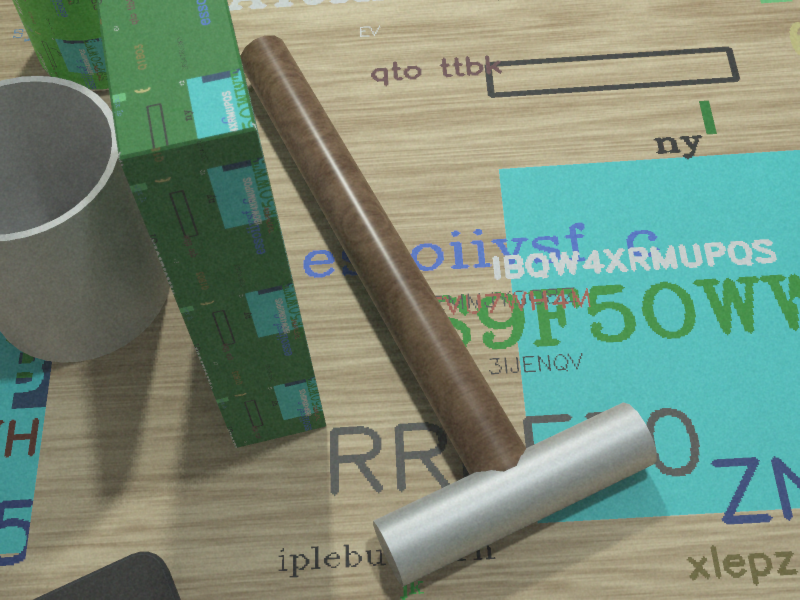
Seen from the camera, of the hammer seen at (439, 361) and the box seen at (210, 207) the further one is the hammer.
Seen from the camera, of pixel (225, 14) and pixel (621, 326) the further one is pixel (621, 326).
Seen from the camera, of pixel (92, 72) and pixel (379, 285) the further one is pixel (92, 72).
The camera is separated from pixel (57, 3) by 21.0 in.
Measured in 3D, the distance from the box seen at (210, 207) to the hammer seen at (439, 361) is 6.0 in.
The range from the camera to pixel (34, 343) is 19.4 in.
